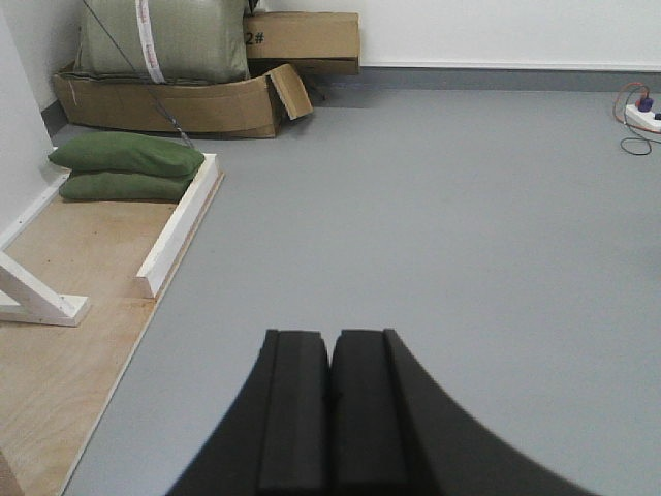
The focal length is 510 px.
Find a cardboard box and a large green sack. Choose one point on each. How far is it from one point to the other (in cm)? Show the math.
Cardboard box: pixel (246, 109), depth ≈ 206.7 cm
Large green sack: pixel (198, 45), depth ≈ 192.6 cm
Difference across the image ≈ 25.2 cm
Depth difference = 206.7 − 192.6 = 14.1 cm
Straight-line distance = √(difference across the image² + depth difference²) = √(25.2² + 14.1²) = 28.9 cm
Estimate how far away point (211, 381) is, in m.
1.199
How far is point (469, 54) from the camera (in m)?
2.444
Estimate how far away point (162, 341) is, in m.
1.297
